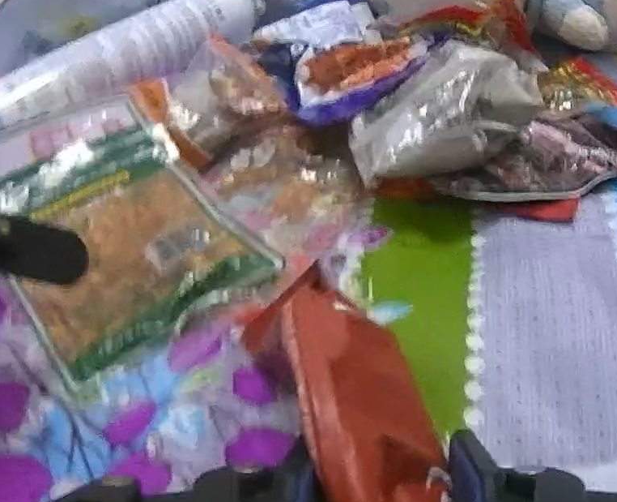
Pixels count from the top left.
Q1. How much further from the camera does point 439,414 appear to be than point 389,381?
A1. 4.1 cm

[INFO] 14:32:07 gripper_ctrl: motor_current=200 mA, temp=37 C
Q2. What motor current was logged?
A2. 200 mA

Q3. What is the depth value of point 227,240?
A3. 23.3 cm

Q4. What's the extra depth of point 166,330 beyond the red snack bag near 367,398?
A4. 8.7 cm

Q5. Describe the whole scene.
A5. Several shiny snack-like packets are piled on a colourful cloth surface with purple, blue, green and pale lilac areas. A reddish-brown packet is at the bottom near dark gripper parts, and a clear-and-green packet with orange-brown contents lies to the left. The image is somewhat blurry.

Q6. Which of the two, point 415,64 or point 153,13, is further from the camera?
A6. Point 153,13

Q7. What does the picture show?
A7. It shows an assortment of plastic and foil packets on a patterned cloth, with dark gripper parts at the bottom edge.

